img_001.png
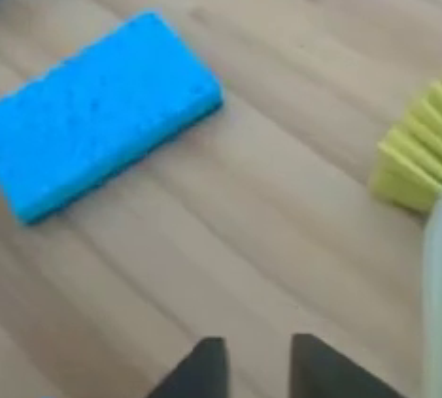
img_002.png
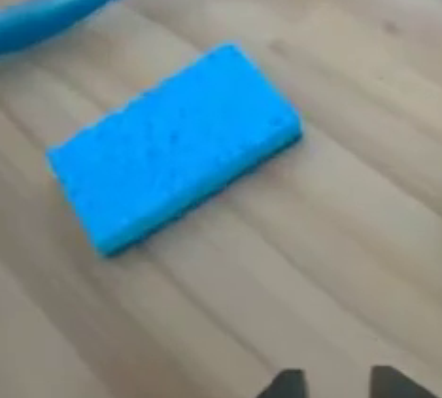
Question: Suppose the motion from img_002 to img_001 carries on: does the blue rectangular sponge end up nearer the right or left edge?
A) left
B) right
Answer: A

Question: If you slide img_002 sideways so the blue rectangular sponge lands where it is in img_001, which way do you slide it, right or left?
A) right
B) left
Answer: B

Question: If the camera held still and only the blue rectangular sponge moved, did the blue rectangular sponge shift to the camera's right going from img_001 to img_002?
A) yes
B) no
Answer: A

